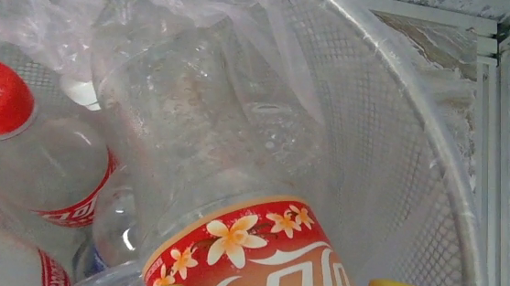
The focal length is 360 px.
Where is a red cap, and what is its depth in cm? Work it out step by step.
Pixel: (6, 100)
Edge pixels: (6, 66), (6, 132)
Apparent size = 132 − 66 = 66 px
Physical size ≈ 2.9 cm
Depth = focal length × physical size ÷ apparent size = 360 × 2.9 ÷ 66 = 15.8 cm
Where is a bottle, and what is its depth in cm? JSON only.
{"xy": [45, 162], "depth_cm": 18.7}
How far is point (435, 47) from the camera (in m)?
0.454
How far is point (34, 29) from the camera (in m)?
0.143
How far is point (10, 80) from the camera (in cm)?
14.8
